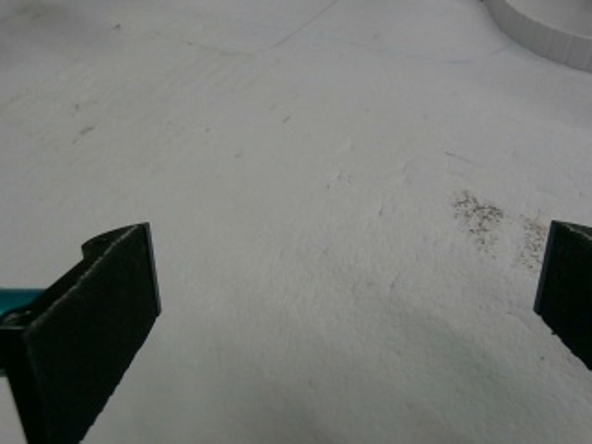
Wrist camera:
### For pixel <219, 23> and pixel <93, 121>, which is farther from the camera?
pixel <219, 23>

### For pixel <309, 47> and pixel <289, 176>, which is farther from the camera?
pixel <309, 47>

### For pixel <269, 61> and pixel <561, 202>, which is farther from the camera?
pixel <269, 61>

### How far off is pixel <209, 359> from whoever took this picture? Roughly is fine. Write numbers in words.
one hundred thirty-eight millimetres

